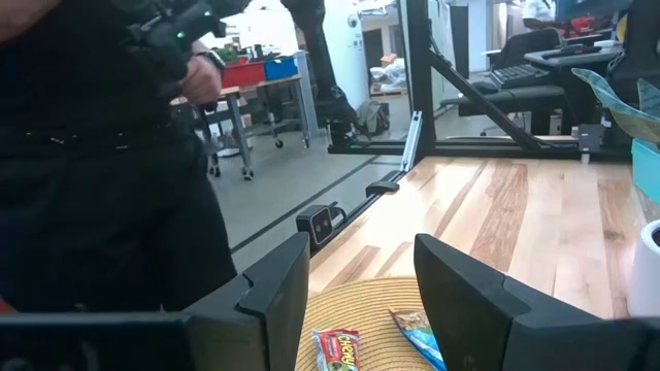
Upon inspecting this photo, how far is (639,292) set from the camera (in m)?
0.273

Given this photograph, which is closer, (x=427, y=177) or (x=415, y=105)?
(x=427, y=177)

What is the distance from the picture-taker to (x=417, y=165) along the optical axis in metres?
0.756

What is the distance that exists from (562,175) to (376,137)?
484 mm

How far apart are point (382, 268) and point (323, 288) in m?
0.075

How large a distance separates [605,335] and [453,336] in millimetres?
43

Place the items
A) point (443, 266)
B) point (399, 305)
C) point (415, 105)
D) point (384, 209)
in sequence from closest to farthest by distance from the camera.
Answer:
1. point (443, 266)
2. point (399, 305)
3. point (384, 209)
4. point (415, 105)

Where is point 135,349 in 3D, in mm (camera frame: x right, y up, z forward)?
(-21, -18, 36)

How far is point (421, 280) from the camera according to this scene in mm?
99

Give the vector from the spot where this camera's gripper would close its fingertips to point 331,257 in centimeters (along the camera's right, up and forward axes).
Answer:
(-1.0, -7.3, 34.0)

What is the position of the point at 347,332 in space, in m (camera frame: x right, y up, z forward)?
(0.014, -0.127, 0.295)

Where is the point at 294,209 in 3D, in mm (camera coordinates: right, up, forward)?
(-306, -178, 2816)

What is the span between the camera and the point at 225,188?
11.925 feet

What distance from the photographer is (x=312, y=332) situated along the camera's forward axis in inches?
12.30

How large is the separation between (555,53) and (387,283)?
1174 millimetres

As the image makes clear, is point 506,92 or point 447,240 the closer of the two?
point 447,240

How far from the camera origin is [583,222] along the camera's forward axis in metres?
0.438

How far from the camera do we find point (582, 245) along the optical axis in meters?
0.391

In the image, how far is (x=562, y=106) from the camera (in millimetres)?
1022

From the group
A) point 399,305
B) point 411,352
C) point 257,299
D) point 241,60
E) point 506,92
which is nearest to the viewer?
point 257,299

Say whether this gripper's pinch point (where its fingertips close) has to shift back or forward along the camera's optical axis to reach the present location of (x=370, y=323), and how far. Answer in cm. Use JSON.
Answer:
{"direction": "forward", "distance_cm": 21.1}

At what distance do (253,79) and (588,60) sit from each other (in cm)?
314.9

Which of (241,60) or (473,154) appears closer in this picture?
(473,154)

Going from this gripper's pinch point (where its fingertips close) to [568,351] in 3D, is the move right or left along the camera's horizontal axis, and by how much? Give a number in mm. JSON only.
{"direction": "right", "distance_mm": 23}

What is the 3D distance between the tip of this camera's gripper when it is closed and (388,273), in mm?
303

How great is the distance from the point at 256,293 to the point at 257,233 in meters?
2.515

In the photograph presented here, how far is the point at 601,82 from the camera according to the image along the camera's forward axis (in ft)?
0.725
